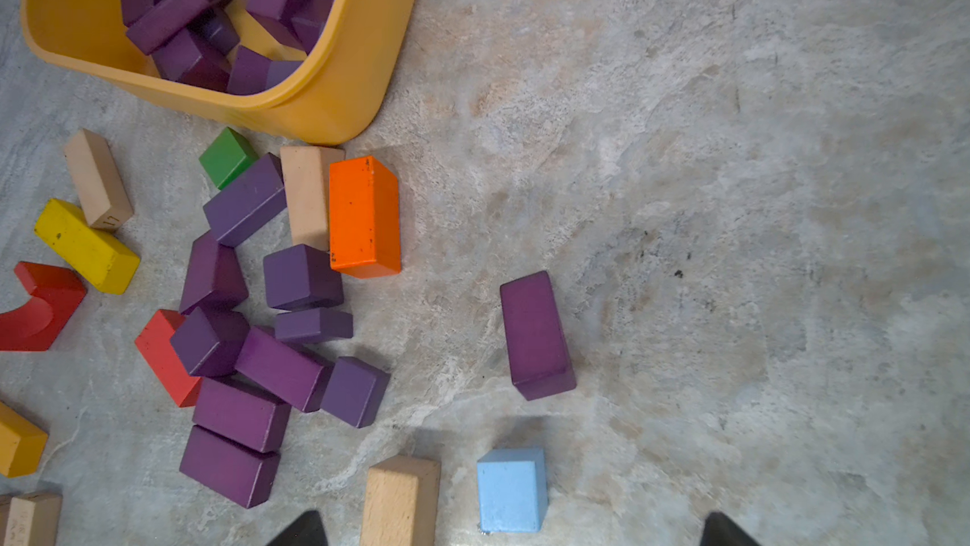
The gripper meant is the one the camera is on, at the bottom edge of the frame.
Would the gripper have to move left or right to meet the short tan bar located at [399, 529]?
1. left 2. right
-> 1.
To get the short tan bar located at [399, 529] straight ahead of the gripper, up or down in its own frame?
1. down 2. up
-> 1.
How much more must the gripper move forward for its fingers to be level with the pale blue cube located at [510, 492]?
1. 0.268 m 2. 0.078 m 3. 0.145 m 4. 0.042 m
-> 2.
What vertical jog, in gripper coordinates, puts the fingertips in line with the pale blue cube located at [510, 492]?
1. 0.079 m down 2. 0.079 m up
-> 1.
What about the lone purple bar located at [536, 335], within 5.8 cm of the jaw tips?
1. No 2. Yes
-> 1.
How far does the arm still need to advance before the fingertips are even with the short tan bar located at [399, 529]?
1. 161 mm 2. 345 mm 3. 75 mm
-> 3.
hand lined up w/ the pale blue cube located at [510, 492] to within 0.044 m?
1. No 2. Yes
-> 1.
